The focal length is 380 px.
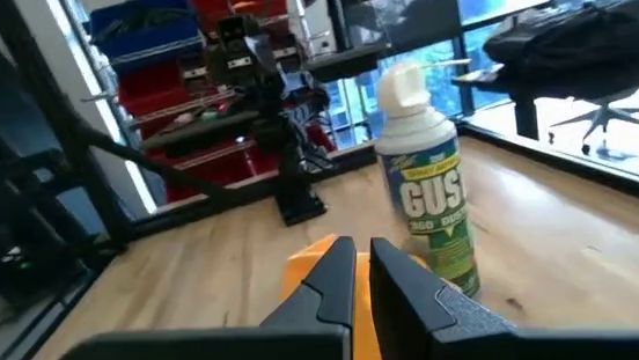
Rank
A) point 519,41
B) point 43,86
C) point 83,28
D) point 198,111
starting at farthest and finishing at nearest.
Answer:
1. point 83,28
2. point 198,111
3. point 519,41
4. point 43,86

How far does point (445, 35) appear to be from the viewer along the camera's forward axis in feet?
11.605

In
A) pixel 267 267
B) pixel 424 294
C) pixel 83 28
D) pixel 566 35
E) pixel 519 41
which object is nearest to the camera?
pixel 424 294

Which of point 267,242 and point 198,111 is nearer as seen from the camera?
point 267,242

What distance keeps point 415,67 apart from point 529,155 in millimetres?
389

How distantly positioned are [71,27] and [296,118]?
2468mm

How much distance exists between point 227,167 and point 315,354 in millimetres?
2593

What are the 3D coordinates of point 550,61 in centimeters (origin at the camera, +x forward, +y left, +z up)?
(108.0, -68.3, 34.9)

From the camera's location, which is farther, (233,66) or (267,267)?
(233,66)

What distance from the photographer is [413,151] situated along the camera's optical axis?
28.2 centimetres

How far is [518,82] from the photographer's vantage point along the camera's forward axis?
3.977 feet

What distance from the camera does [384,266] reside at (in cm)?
8.2

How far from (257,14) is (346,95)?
1.103 m

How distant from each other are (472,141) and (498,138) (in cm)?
6.6

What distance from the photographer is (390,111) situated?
0.948 ft

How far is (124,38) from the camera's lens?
95.60 inches

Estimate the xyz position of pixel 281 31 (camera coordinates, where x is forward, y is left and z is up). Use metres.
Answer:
(2.714, 0.264, 1.056)

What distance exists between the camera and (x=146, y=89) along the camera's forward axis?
2.528 metres

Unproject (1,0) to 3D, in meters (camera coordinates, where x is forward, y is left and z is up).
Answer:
(0.624, 0.505, 0.285)

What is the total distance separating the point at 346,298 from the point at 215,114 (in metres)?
1.270

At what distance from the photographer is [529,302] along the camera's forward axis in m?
0.305

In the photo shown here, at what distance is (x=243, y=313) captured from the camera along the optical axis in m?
0.414
